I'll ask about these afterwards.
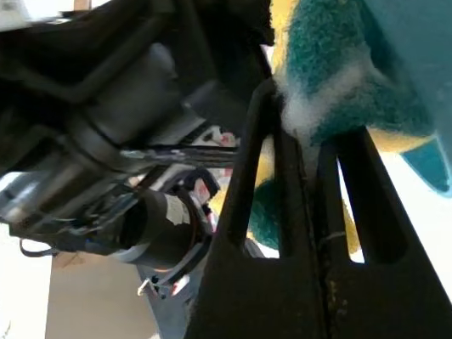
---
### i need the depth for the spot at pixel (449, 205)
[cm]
34.6 cm

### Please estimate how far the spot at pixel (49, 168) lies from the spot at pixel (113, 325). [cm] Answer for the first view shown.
181.6 cm

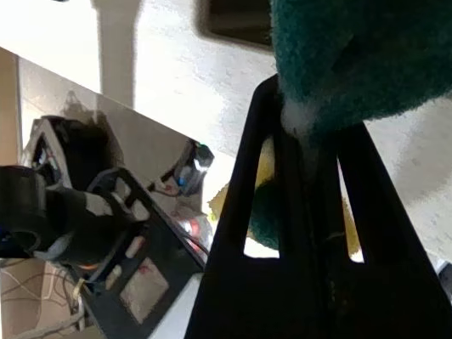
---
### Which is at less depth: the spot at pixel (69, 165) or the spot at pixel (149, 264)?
the spot at pixel (149, 264)

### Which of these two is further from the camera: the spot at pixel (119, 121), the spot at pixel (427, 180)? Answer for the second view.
the spot at pixel (119, 121)

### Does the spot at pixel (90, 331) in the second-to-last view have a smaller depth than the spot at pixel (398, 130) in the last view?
no

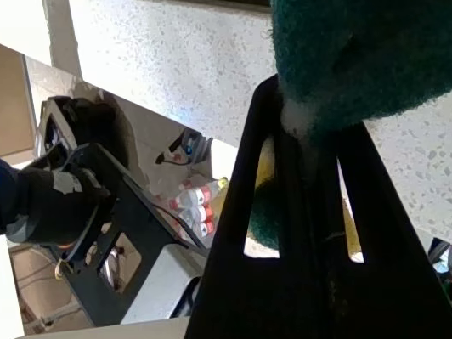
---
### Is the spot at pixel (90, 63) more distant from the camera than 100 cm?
no

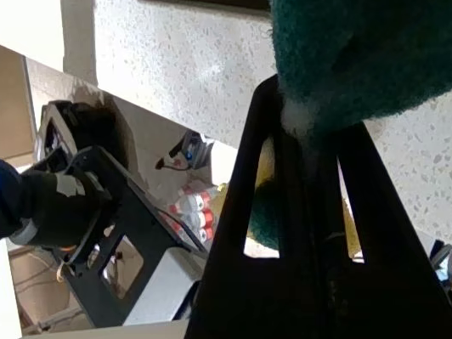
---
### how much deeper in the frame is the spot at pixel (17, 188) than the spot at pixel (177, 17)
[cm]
16.7 cm

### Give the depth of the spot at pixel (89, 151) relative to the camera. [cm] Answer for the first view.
26.2 cm

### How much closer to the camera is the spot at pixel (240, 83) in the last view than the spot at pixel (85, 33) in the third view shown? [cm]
17.0 cm

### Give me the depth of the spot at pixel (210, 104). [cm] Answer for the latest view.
41.5 cm

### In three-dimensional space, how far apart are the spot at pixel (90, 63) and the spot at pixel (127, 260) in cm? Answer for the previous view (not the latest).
22.0 cm

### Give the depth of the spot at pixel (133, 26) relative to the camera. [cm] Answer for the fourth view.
47.9 cm

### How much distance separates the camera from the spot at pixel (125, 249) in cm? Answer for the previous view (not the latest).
62.8 cm

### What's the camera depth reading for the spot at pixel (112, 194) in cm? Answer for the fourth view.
65.5 cm

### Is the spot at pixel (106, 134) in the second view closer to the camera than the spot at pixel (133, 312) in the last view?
no

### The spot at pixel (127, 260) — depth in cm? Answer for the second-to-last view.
62.4 cm

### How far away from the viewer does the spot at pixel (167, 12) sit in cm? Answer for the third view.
41.8 cm

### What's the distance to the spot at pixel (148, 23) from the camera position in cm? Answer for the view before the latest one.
44.6 cm

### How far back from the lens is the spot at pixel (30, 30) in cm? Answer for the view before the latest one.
68.0 cm

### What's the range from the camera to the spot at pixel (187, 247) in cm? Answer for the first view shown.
62.8 cm

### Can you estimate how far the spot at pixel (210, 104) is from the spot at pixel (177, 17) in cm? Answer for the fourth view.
7.3 cm

